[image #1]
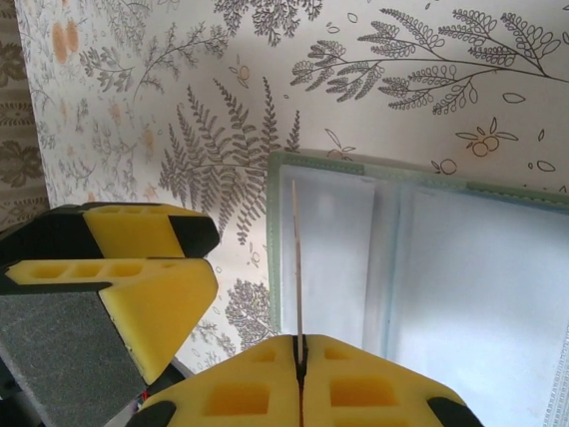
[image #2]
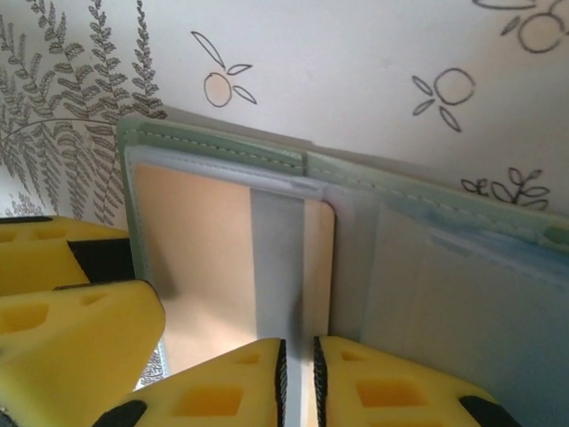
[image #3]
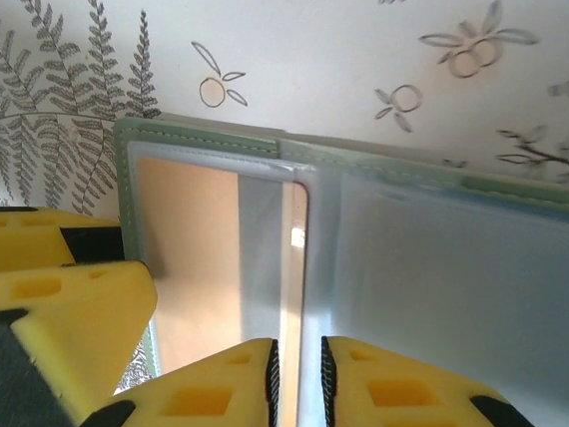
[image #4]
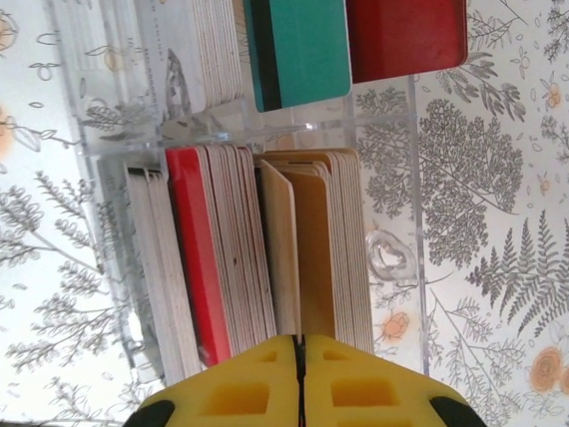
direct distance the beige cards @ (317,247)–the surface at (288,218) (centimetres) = 1.4
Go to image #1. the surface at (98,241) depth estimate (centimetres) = 19.0
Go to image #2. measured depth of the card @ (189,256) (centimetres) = 10.2
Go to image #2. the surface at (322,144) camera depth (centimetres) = 7.8
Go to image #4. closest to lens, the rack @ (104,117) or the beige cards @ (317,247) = beige cards
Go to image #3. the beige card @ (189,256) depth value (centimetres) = 11.8
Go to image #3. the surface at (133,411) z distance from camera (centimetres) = 6.2
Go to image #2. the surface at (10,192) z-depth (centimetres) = 20.2
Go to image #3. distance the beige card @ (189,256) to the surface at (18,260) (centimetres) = 5.6
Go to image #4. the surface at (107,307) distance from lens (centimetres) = 18.5
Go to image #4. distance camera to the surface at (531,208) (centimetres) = 28.9
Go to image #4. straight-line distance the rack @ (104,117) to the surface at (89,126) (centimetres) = 0.7
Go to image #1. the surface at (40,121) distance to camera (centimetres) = 50.2
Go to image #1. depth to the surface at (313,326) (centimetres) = 21.2
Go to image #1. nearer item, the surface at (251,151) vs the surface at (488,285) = surface at (488,285)
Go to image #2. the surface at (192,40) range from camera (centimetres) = 8.9
